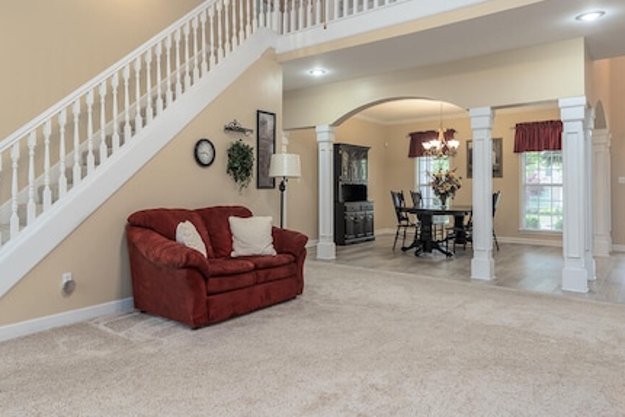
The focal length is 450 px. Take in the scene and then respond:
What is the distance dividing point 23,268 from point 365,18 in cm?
405

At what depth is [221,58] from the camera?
15.4 feet

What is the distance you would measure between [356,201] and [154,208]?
221 inches

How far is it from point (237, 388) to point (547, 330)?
2.49 meters

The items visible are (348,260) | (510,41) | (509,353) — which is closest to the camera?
(509,353)

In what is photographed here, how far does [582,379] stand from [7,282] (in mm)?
3631

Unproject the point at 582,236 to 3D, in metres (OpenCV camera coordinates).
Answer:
(2.78, 0.27, 5.06)

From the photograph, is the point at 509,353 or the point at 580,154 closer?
the point at 509,353

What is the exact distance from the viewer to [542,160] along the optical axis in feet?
30.4

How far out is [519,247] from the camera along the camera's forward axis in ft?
28.6

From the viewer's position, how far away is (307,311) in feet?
12.9

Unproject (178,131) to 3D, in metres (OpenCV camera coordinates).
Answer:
(-1.31, -0.75, 4.15)

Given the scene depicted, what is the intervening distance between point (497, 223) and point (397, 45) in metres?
5.94

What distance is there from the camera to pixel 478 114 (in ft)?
18.0

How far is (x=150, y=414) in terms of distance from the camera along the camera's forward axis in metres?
2.09

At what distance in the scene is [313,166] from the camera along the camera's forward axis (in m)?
8.50

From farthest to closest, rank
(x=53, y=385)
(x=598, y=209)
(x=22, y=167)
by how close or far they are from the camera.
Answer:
(x=598, y=209) → (x=22, y=167) → (x=53, y=385)

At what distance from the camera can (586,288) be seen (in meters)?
5.03

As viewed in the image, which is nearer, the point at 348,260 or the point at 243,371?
the point at 243,371

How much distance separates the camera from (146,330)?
3275 millimetres

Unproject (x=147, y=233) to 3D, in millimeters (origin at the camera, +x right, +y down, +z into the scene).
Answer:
(-1347, 199, 3503)

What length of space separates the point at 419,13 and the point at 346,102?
2165 millimetres

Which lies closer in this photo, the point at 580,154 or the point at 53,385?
the point at 53,385
